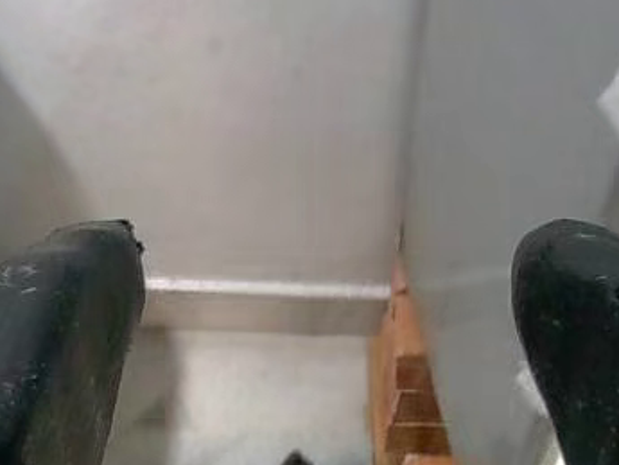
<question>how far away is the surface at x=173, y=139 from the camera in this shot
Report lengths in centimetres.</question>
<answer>91 cm or so.</answer>
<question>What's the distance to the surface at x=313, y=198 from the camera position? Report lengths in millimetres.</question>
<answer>It's 956 mm away.</answer>
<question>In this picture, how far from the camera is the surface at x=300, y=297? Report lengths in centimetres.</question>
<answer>It's roughly 105 cm from the lens.</answer>
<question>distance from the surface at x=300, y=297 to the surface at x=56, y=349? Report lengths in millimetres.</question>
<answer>About 986 mm apart.</answer>
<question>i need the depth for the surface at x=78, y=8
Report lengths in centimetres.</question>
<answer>Somewhere near 82 cm.</answer>
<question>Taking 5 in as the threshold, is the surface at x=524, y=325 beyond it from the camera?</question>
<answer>No.</answer>
